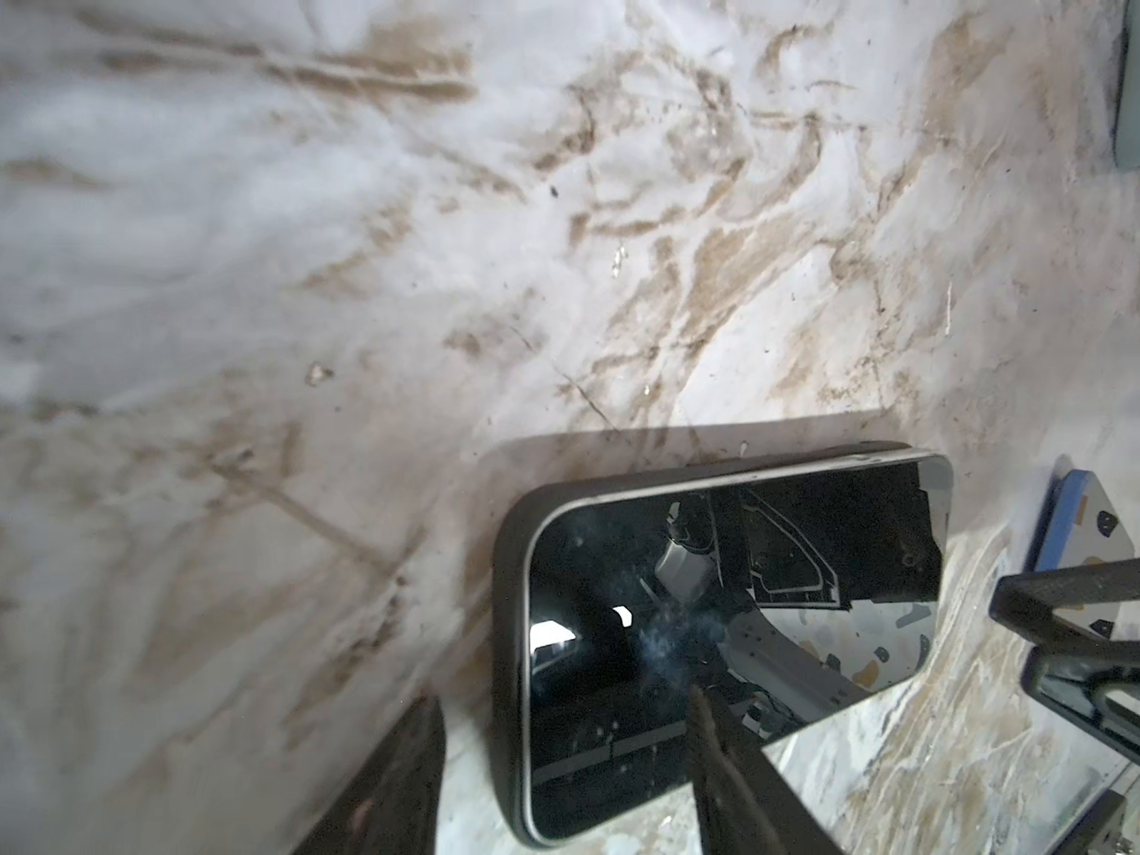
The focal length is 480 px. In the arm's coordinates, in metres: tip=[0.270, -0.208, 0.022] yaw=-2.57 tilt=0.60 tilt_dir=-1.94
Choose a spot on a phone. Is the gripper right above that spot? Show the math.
Phone: at (742, 577)
Spot straight below the gripper: (551, 716)
Offset right in the image: about 0.052 m
Offset up in the image: about 0.018 m
Image right, in the arm's axes = (cos(yaw), sin(yaw)) = (cos(-2.57), sin(-2.57)) = (-0.841, -0.541)
Image up, in the arm's axes = (-sin(yaw), cos(yaw)) = (0.541, -0.841)
Move = offset right * image right + offset up * image up = 0.052 * (-0.841, -0.541) + 0.018 * (0.541, -0.841) = (-0.034, -0.043) m
Target = tip + move = (0.270, -0.208) + (-0.034, -0.043) = (0.236, -0.251) m
Distance to move = sqrt((-0.034)^2 + (-0.043)^2) = 0.055 m
Lined up (within 0.02 m)? 0.055 >= 0.02, so no
